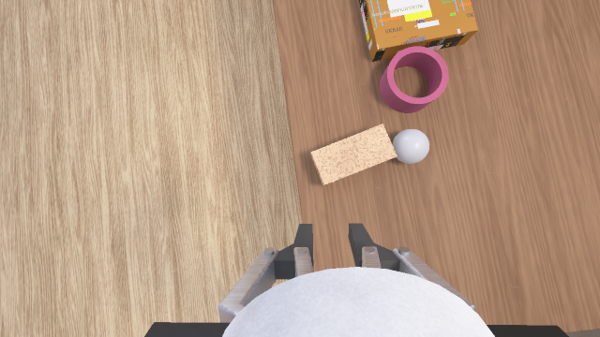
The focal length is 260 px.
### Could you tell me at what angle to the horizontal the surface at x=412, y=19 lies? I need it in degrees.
0

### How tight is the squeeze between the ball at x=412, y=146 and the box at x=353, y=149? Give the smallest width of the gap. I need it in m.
0.005

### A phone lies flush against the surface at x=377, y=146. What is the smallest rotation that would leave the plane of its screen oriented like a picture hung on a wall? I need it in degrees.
90

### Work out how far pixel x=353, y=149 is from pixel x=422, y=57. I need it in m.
0.196

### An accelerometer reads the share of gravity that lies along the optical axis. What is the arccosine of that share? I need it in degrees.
6

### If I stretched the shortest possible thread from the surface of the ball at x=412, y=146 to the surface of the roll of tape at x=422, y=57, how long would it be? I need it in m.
0.037

